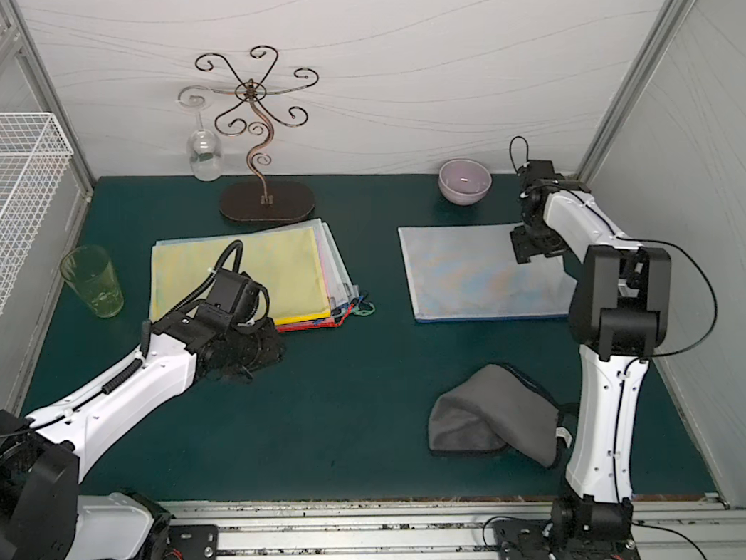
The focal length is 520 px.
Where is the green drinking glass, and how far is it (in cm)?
(88, 272), 96.1 cm
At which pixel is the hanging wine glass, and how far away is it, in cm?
(204, 146), 97.0 cm
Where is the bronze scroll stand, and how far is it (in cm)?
(245, 204), 117.3 cm
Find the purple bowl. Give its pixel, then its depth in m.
(463, 182), 1.203 m
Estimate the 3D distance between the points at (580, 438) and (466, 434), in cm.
21.6
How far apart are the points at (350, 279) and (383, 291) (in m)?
0.07
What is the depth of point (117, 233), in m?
1.14
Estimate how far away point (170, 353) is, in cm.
57.8
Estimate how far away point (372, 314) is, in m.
1.01
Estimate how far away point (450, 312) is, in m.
1.00
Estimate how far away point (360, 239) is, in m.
1.13
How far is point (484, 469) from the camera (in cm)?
84.1
